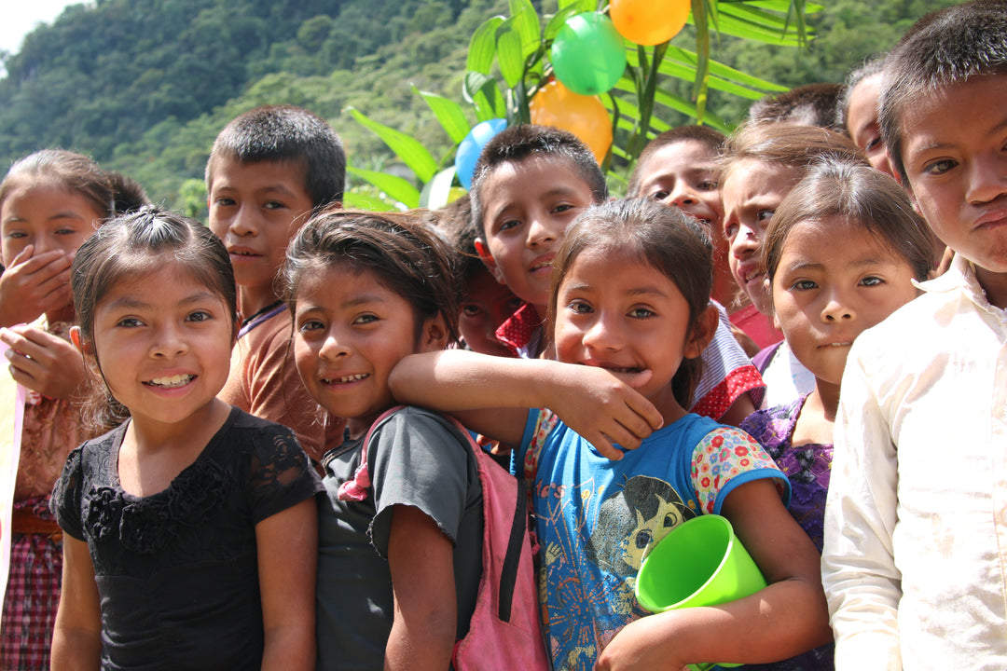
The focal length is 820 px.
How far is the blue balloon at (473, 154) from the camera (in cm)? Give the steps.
Edges: (504, 118), (463, 187)
Real size ≈ 37.2 cm
Size in the image = sqrt((504 - 463)^2 + (187 - 118)^2) = 80 px
Depth = focal length * real size / size in the image = 820 * 37.2 / 80 = 381.3 cm
